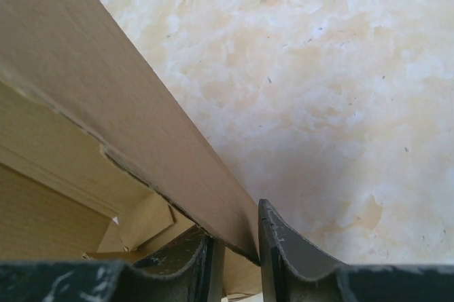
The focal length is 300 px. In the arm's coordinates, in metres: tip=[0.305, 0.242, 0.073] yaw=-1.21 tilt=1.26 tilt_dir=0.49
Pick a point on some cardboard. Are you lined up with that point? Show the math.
Cardboard: at (52, 47)
Where the gripper would land if it went straight down: (242, 205)
Gap right in the picture ≈ 0.002 m
Gap up in the picture ≈ 0.010 m
Picture right, in the arm's axes = (cos(yaw), sin(yaw)) = (cos(-1.21), sin(-1.21)) = (0.353, -0.936)
Picture up, in the arm's axes = (-sin(yaw), cos(yaw)) = (0.936, 0.353)
Move = gap right * picture right + gap up * picture up = 0.002 * (0.353, -0.936) + 0.010 * (0.936, 0.353) = (0.010, 0.002) m
New position = tip + move = (0.305, 0.242) + (0.010, 0.002) = (0.315, 0.244) m
Distance to move = sqrt(0.010^2 + 0.002^2) = 0.010 m
Lined up (within 0.02 m)? 0.010 < 0.02, so yes
